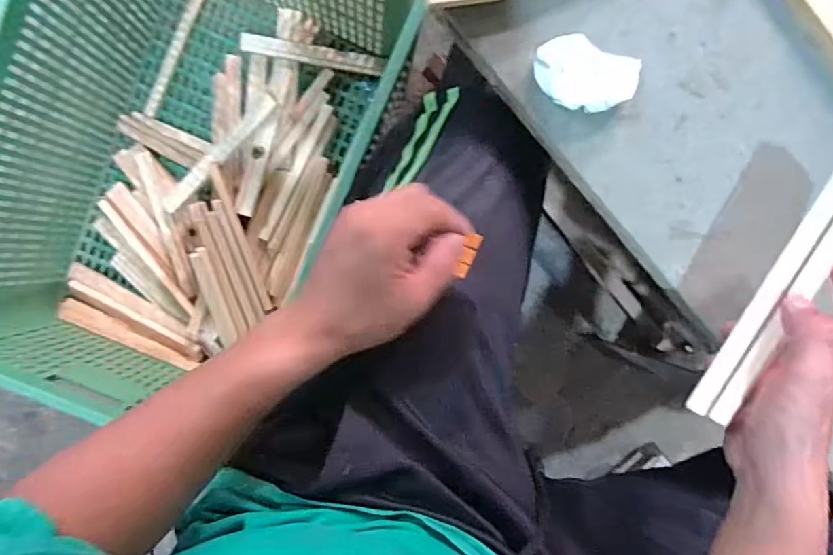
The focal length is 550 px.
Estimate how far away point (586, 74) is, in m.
0.411
